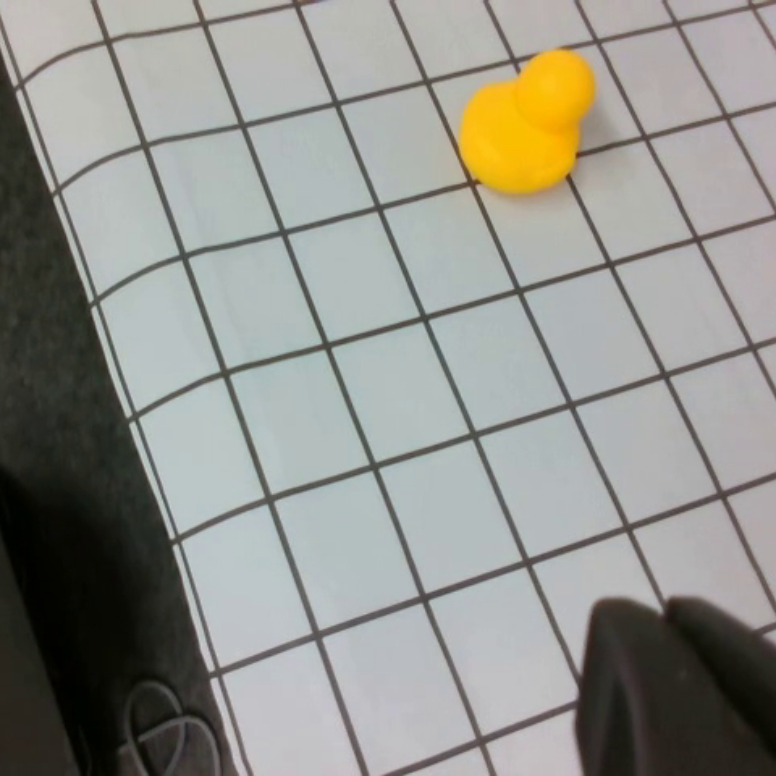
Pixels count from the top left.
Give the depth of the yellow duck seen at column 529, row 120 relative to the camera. 37.6 cm or so.
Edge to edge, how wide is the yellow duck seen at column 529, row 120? Around 4.4 cm across.
